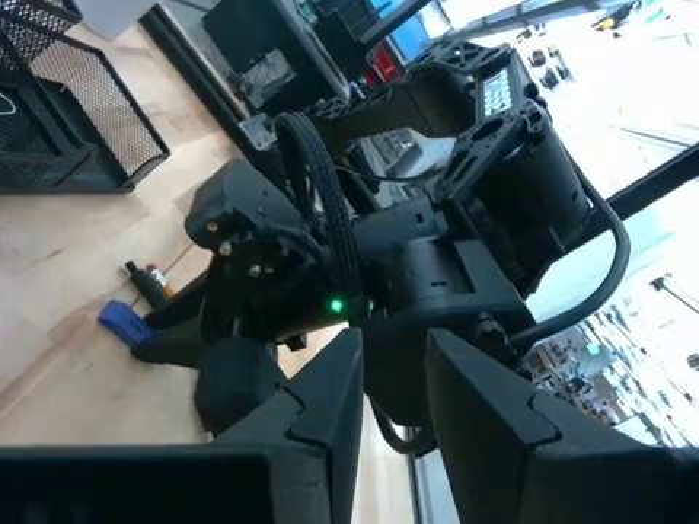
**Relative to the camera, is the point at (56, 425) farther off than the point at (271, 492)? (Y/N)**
Y.

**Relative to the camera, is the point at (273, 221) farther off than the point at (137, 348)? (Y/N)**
N.

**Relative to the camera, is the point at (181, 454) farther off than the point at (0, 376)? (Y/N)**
N.

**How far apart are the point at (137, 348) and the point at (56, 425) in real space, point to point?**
75mm.

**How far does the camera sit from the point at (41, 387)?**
226mm.

